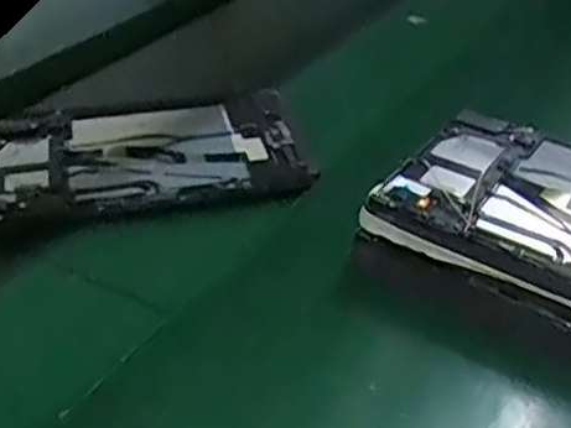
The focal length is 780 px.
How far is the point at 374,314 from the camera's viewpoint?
0.479m

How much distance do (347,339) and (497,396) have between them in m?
0.092

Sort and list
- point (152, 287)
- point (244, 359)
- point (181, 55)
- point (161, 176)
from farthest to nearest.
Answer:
1. point (181, 55)
2. point (161, 176)
3. point (152, 287)
4. point (244, 359)

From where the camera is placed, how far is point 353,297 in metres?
0.491

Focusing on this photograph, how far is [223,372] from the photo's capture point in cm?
45.7

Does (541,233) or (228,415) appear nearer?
(228,415)

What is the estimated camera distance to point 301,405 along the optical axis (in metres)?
0.433

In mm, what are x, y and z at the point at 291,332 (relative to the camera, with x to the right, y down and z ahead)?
(4, 72, 480)

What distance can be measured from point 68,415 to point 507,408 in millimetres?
237

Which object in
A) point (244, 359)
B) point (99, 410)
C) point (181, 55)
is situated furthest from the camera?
point (181, 55)

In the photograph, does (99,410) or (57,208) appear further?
(57,208)

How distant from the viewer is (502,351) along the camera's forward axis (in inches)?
18.12

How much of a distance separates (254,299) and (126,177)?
0.518ft

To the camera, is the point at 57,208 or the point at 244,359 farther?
the point at 57,208

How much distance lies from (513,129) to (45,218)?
0.339 meters

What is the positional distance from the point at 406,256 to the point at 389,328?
0.049 metres

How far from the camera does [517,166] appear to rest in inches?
20.93

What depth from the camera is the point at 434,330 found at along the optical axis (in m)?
0.473

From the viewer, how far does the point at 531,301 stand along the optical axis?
45.4cm

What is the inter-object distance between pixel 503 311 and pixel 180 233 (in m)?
0.228

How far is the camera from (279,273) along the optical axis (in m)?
0.526

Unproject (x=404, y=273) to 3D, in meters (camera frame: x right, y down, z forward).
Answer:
(0.075, 0.038, 0.490)

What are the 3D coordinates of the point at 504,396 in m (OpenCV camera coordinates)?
(0.124, 0.103, 0.438)
